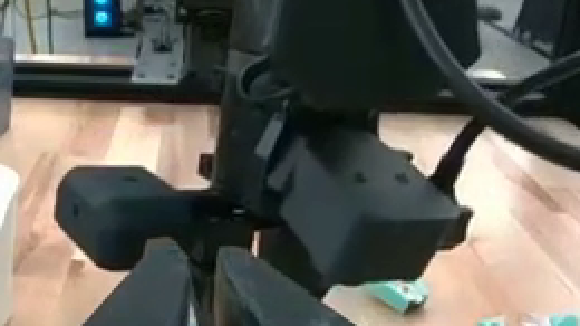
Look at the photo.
The spot at pixel [148, 295] is how far from the camera? Report lengths in inches. Format: JSON
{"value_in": 3.4}
Give me the depth of the spot at pixel [449, 273]. Report lengths in inches. Format: JSON
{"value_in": 19.5}
Distance of the spot at pixel [433, 197] from the lens? Report lengths in inches. Format: JSON
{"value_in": 9.4}
For this image, determine the depth of the spot at pixel [320, 166]. Report lengths in inches. Format: JSON
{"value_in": 9.8}
Range to the spot at pixel [371, 307]? Report lengths in inches. Format: JSON
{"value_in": 17.8}
